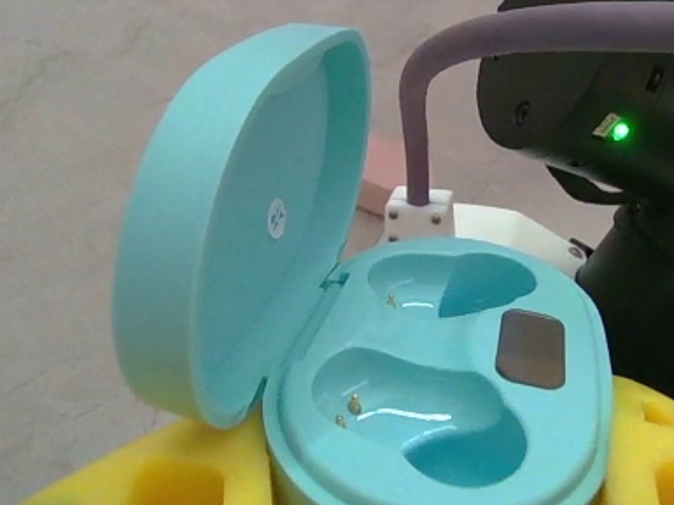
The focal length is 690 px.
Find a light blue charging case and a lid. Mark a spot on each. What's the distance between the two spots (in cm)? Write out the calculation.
Light blue charging case: at (393, 432), depth ≈ 7.5 cm
Lid: at (240, 207), depth ≈ 7.8 cm
Gap across the image ≈ 3.0 cm
Depth gap = 7.8 - 7.5 = 0.3 cm
Straight-line distance = √(gap across the image² + depth gap²) = √(3.0² + 0.3²) = 3.0 cm
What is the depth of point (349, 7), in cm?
52.6
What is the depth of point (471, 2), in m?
0.607
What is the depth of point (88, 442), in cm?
24.6
